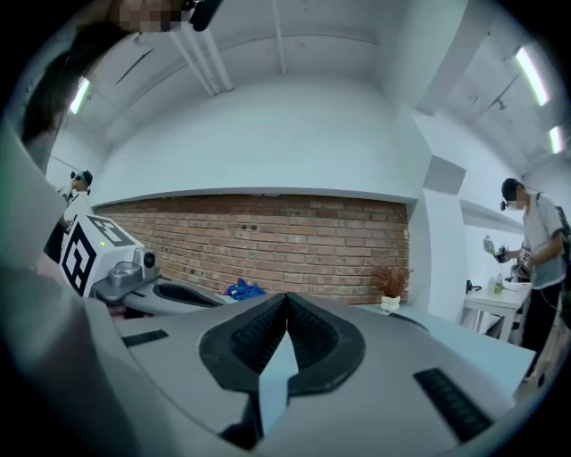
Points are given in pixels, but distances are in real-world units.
### distance from the spot at pixel (194,135) to the spot at pixel (178,269)?
119.6cm

### Which is more close to camera, the spot at pixel (328,186) or the spot at pixel (225,126)?
the spot at pixel (328,186)

### Estimate the distance that separates the spot at pixel (328,186) and the spot at pixel (210,117).
133.0cm

### What's the straight distance from the spot at pixel (225,126) over to the spot at pixel (181,134)?
56.4cm

### Checking: how far is the spot at pixel (194,135) from my camera right now?
95.6cm

### I want to know how far the spot at pixel (181,134) is from the camera.
99.2cm

### what depth is the spot at pixel (178,269) at
87.5cm

